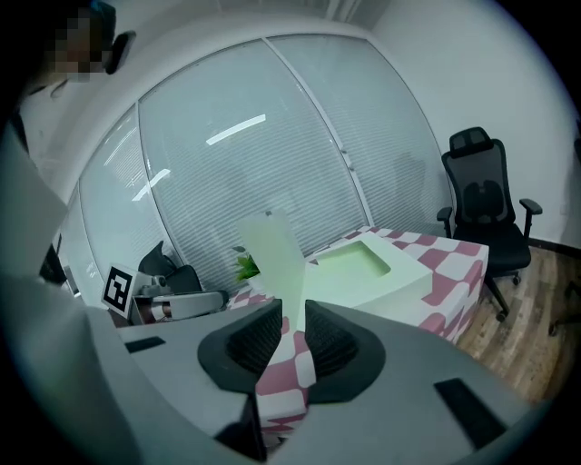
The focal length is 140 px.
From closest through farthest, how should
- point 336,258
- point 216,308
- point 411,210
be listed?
point 216,308
point 336,258
point 411,210

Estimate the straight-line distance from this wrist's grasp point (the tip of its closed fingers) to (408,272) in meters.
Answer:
0.255

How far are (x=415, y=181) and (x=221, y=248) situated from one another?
4.482ft

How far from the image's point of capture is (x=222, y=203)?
2.174 ft

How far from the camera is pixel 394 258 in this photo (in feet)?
0.905

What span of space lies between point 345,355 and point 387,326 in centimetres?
2.8

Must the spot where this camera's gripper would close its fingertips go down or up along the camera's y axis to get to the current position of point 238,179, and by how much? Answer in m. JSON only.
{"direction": "up", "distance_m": 0.328}

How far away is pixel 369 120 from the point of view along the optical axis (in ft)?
2.248

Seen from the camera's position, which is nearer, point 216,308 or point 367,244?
point 216,308

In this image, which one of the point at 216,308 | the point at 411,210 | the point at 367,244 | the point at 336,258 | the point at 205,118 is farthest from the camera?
the point at 411,210

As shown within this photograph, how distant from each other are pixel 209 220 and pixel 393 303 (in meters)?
0.807

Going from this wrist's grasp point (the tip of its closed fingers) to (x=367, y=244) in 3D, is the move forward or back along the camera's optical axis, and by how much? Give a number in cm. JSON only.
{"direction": "forward", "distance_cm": 29.3}

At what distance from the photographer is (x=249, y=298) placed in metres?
0.557

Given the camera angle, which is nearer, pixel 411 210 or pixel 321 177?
pixel 321 177

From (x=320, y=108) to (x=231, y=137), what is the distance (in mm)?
537

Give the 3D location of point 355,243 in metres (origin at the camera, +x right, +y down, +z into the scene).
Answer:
(0.231, 0.043, 0.484)

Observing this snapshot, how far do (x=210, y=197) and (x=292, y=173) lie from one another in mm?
455

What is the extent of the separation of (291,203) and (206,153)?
54.7cm

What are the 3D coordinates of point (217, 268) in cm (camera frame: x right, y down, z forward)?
(-42.4, 20.1, 69.8)

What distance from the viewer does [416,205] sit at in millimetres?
800

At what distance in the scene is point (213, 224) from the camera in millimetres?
669

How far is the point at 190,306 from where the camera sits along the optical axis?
0.145 m

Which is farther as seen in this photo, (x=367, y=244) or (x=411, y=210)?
(x=411, y=210)

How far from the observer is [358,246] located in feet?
1.585

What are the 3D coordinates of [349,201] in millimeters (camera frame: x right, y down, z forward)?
(325, -180, 746)

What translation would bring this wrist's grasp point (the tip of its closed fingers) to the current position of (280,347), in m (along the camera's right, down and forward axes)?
(-0.023, 0.206, 0.149)

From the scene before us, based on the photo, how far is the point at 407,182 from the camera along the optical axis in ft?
2.522
